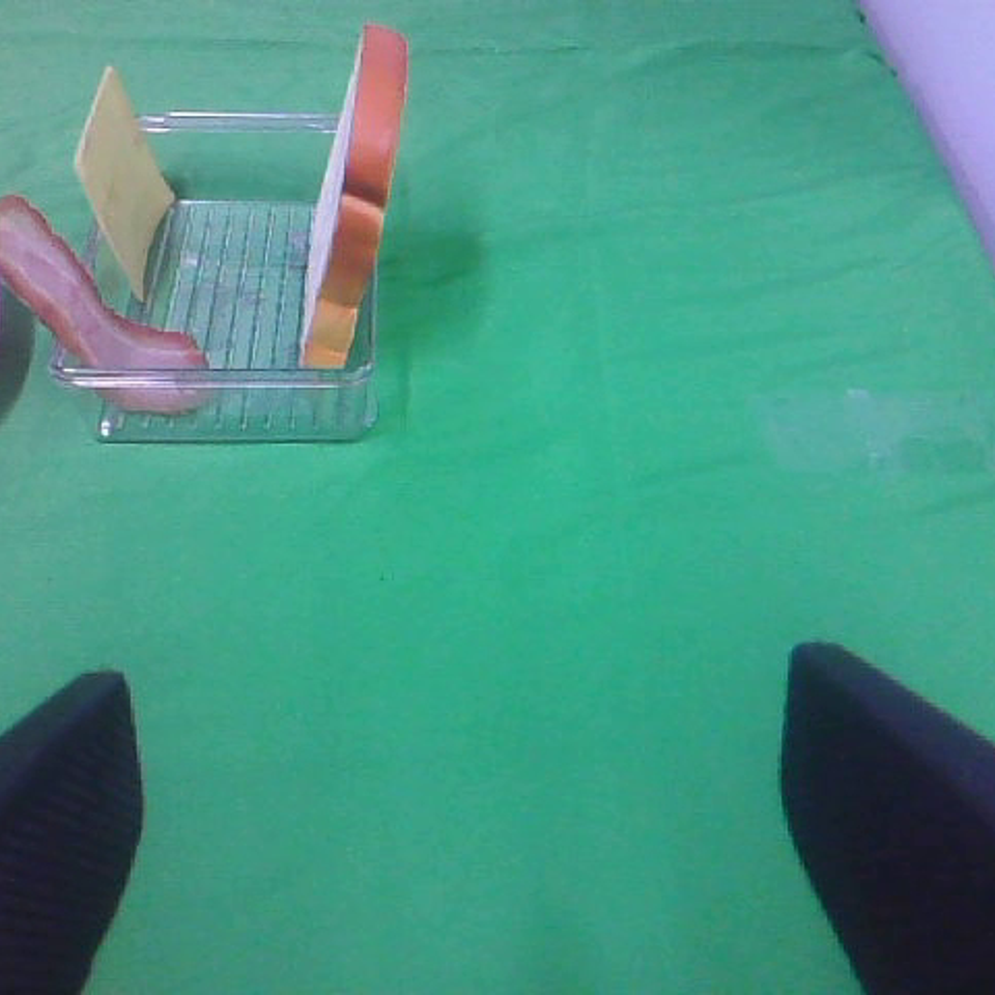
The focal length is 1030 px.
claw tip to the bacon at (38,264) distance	365 mm
